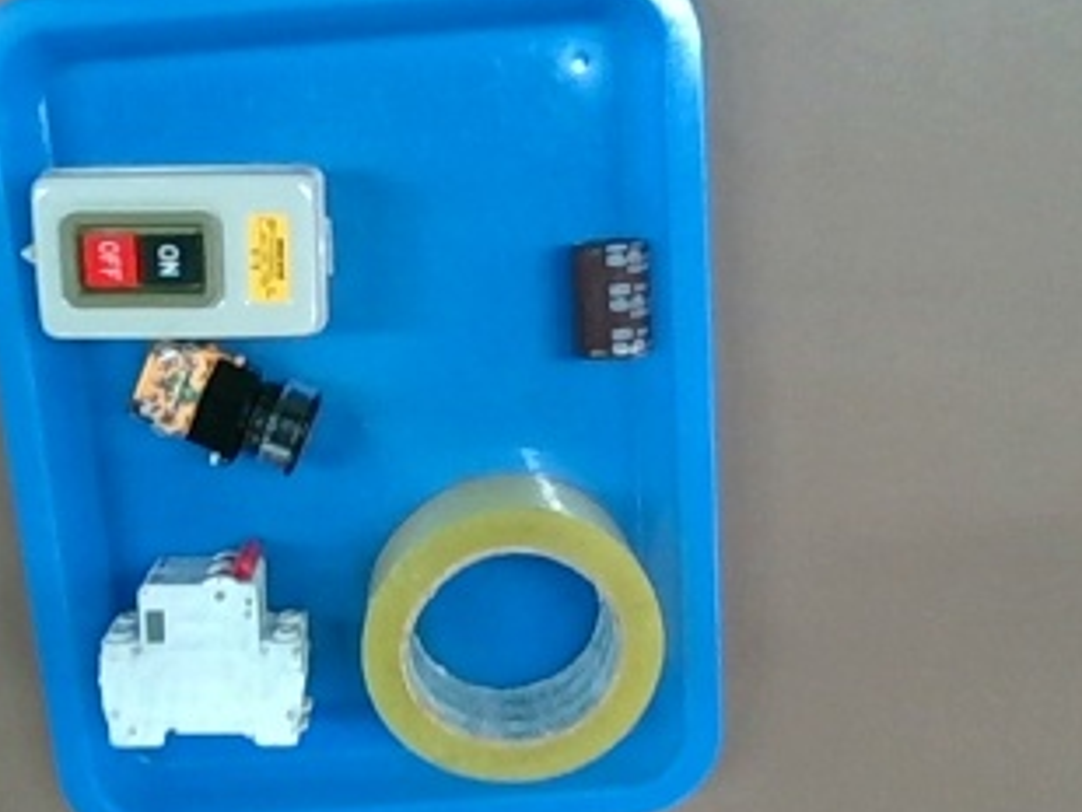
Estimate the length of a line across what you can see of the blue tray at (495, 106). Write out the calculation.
Real size ~ 26.2 cm
Edge pixels: (4, 432), (709, 372)
Size in pixels = sqrt((709 - 4)**2 + (432 - 372)**2) = 708 px
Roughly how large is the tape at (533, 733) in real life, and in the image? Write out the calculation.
Real size ~ 11.6 cm
Edge pixels: (512, 477), (512, 778)
Size in pixels = 778 - 477 = 301 px
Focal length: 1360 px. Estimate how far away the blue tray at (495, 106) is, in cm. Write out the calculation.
Depth = focal length * real size / size in pixels = 1360 * 26.2 / 708 = 50.3 cm
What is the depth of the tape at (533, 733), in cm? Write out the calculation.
Depth = focal length * real size / size in pixels = 1360 * 11.6 / 301 = 52.4 cm
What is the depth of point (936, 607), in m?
0.554
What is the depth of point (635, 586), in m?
0.499
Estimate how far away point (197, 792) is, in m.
0.553
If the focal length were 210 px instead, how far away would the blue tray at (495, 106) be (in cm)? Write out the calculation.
Depth = focal length * real size / size in pixels = 210 * 26.2 / 708 = 7.8 cm
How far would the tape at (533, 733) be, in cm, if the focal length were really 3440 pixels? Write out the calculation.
Depth = focal length * real size / size in pixels = 3440 * 11.6 / 301 = 132.6 cm
